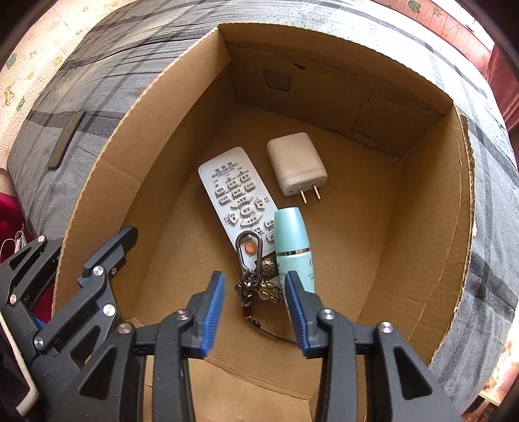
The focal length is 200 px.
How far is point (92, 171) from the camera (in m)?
0.086
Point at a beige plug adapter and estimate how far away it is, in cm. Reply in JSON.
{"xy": [300, 170], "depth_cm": 15.9}
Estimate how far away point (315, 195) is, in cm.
18.1
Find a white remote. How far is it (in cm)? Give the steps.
Position in the image: (244, 205)
Endpoints: (218, 217), (268, 192)
Span in the image = √((268 − 218)² + (217 − 192)²) = 56 px
Actual span ≈ 4.6 cm
Distance = focal length × actual span ÷ span in the image = 200 × 4.6 ÷ 56 = 16.4 cm
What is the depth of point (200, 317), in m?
0.078
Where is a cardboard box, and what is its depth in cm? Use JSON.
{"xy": [390, 227], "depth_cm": 16.6}
